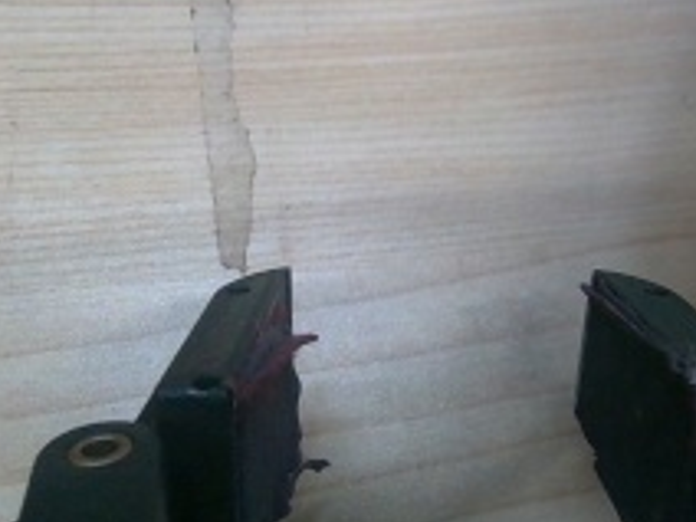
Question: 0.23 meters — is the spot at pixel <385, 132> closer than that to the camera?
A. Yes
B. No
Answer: A. Yes

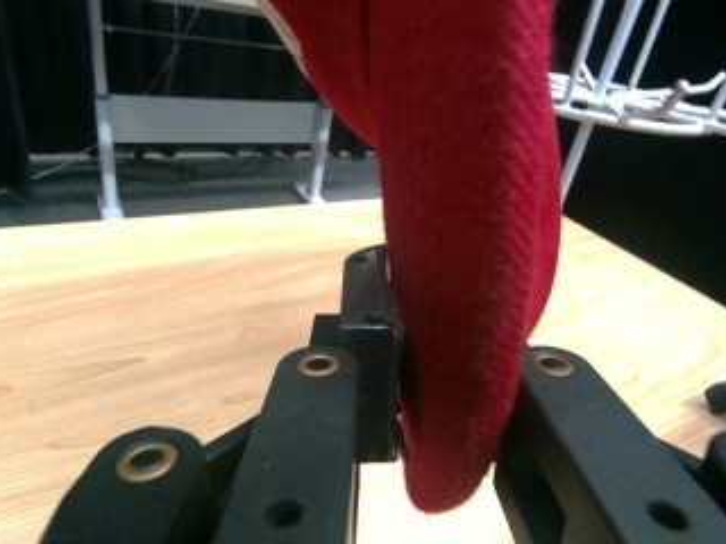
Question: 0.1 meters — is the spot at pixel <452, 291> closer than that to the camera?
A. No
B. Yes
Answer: B. Yes

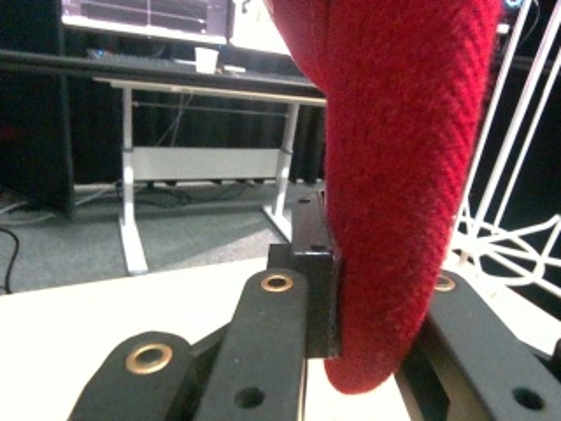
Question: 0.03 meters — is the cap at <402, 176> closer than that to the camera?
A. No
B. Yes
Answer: A. No

